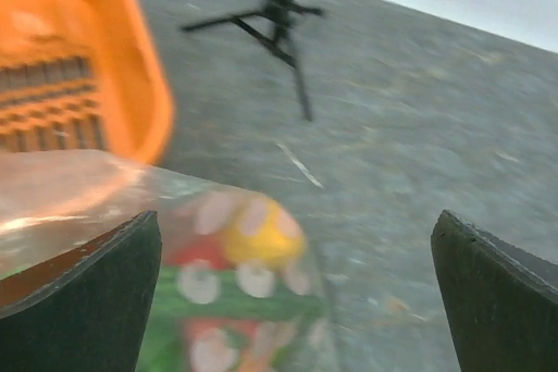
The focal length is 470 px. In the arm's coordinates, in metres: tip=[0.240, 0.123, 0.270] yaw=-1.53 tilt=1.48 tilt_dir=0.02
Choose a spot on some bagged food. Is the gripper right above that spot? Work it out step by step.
Bagged food: at (262, 237)
Spot straight below the gripper: (248, 338)
Error right in the picture ~ 0.006 m
Error up in the picture ~ 0.064 m
Picture right, in the arm's axes = (cos(yaw), sin(yaw)) = (cos(-1.53), sin(-1.53)) = (0.041, -0.999)
Picture up, in the arm's axes = (-sin(yaw), cos(yaw)) = (0.999, 0.041)
Move = error right * picture right + error up * picture up = 0.006 * (0.041, -0.999) + 0.064 * (0.999, 0.041) = (0.064, -0.003) m
New position = tip + move = (0.240, 0.123) + (0.064, -0.003) = (0.304, 0.120) m
Length of the move = sqrt(0.064**2 + (-0.003)**2) = 0.064 m
Lined up (within 0.02 m)? 0.064 >= 0.02, so no
